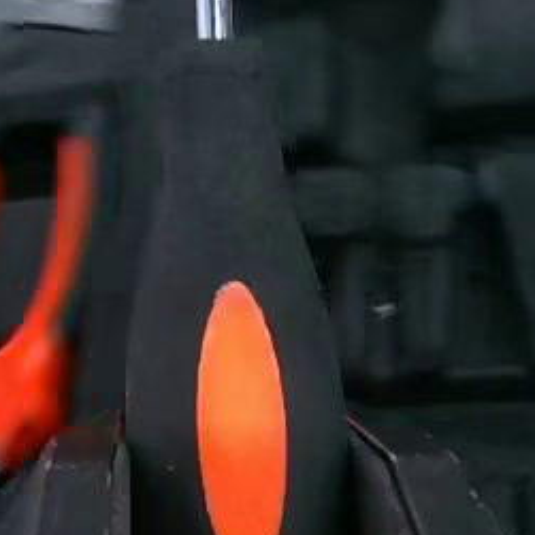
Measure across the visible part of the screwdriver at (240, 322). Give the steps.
Actual span: about 2.0 cm
Endpoints: (132, 326), (326, 320)
Apparent span = sqrt((326 - 132)^2 + (326 - 320)^2) = 194 px
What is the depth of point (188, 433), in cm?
8.0
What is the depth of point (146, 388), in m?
0.08
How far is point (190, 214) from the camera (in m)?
0.09
